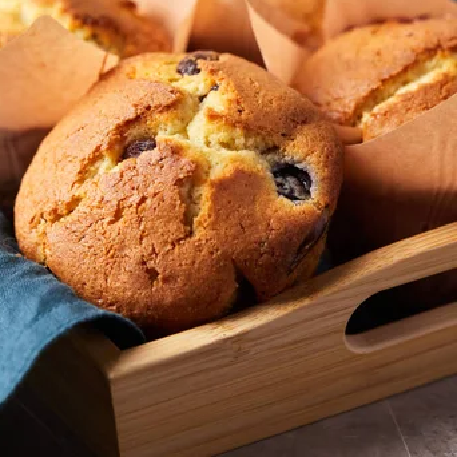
Q1. Quick one: depth of the muffin located at (181, 190) in inches?
A1. Its depth is about 14.8 inches.

Q2. Before I do anything, I need to know how wide the muffin located at (181, 190) is. (in inches)
A2. Around 3.0 inches across.

